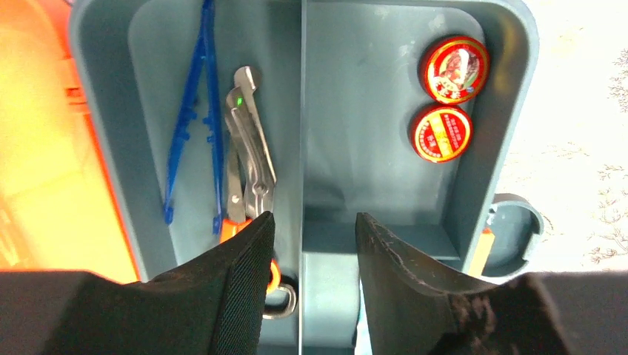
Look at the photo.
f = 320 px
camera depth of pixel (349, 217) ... 166 millimetres
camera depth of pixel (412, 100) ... 137 millimetres
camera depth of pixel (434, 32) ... 125 millimetres
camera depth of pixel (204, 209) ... 164 millimetres
